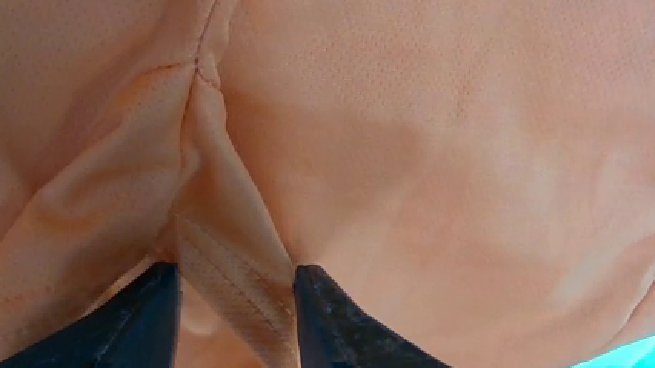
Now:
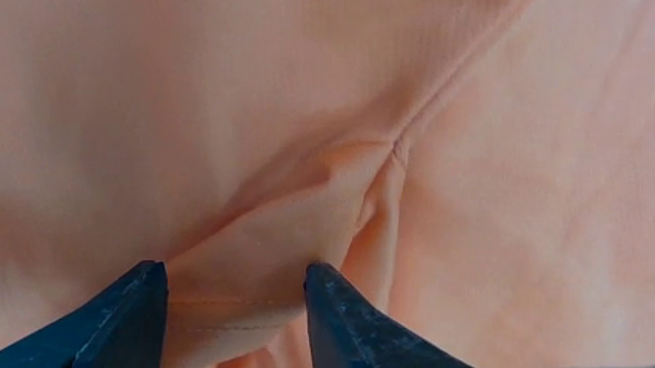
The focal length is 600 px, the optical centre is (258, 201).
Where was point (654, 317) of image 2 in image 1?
[584, 166]
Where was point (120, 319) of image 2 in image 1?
on the gripper
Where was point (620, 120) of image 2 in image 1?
out of view
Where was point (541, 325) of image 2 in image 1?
[456, 208]
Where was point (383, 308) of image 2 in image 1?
on the gripper
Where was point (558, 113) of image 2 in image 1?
out of view
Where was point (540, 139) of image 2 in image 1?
out of view
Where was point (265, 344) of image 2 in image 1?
hidden
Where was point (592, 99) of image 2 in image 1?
out of view
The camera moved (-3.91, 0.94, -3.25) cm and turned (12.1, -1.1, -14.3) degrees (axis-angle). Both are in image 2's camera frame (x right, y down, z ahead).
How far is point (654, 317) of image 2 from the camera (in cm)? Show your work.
Match in image 1: (584, 166)
Lens distortion: small
Without the rotation = (584, 166) rotated by (-12.1, 1.1, 14.3) degrees = (590, 379)
Disparity in x = 590 - 654 = -64 px
Pixels from centre = 590 - 258 = 332 px
Depth = (focal length · move right - pixels from centre · move ahead) / disparity = (600 · (-3.91) - 332 · (-3.25)) / (-64) = (-2346 - (-1079)) / (-64) = -1267 / (-64) = 19.8 cm
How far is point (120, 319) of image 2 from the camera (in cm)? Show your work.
Match in image 1: it moves with the camera, so can't triangulate
Estimated depth ≈ 11.1 cm
